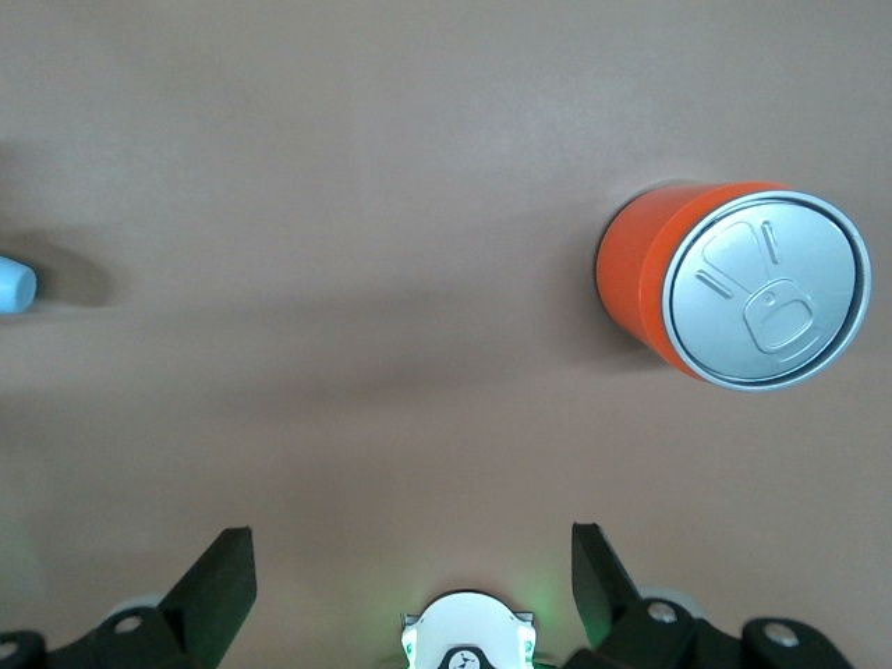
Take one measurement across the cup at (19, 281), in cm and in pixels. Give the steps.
True span: about 5.9 cm
Opposite edges: (19, 261), (19, 314)
Apparent span = 314 - 261 = 53 px
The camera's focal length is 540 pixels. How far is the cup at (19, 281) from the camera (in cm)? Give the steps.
Depth = focal length * true span / apparent span = 540 * 5.9 / 53 = 60.1 cm
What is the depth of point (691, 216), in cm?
42.8
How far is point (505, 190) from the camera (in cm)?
60.5
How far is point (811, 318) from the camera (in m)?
0.428
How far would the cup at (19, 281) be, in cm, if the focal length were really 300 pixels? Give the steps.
Depth = focal length * true span / apparent span = 300 * 5.9 / 53 = 33.4 cm
